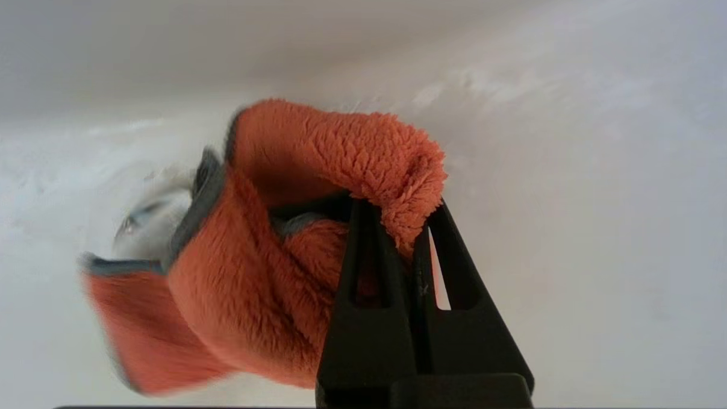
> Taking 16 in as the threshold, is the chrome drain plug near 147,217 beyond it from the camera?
No.
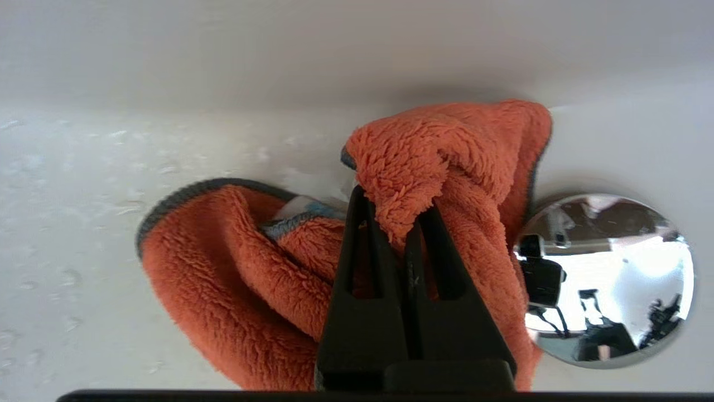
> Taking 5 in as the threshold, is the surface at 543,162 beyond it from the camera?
Yes.
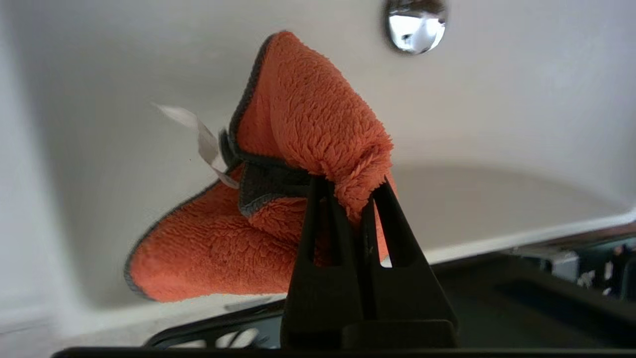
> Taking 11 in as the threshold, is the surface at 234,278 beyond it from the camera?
No.
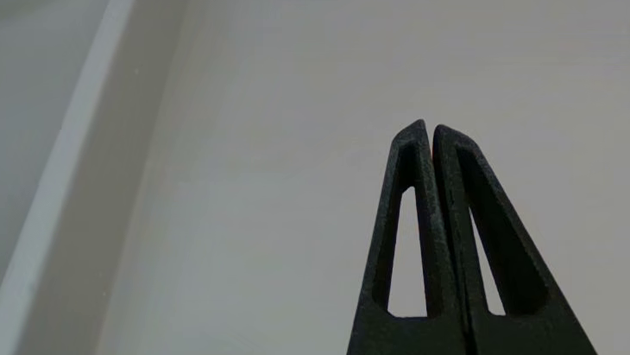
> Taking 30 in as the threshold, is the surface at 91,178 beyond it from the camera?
No.
